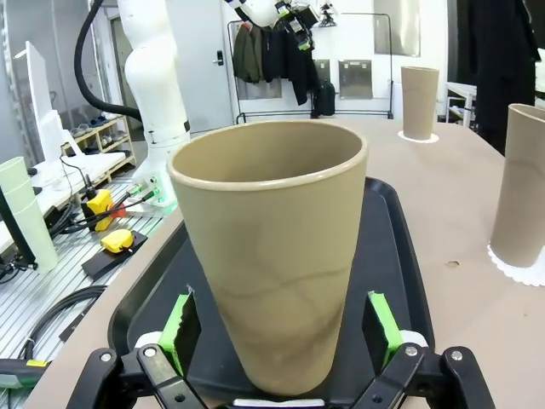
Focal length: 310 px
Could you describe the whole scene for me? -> A tan cup is held between two gripper fingers with green edges, above a dark tray on a beige table. Two more tan cups stand on white lacy coasters to the right. Behind the table are a white robot arm, a cluttered workbench with cables, and a rack of dark clothes near a pale door.
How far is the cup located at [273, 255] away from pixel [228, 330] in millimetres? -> 77 millimeters
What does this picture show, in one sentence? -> A robot gripper with green-edged fingers is around a tan cup over a dark tray, in a room with a white robot arm and a clothes rack in the background.
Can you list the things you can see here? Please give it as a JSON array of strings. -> ["tan cups", "dark tray", "gripper fingers with green edges", "white lacy coasters", "beige table", "white robot arm", "clothes rack with dark clothes", "door", "cables", "monitor", "yellow objects on the workbench", "pale green cups"]
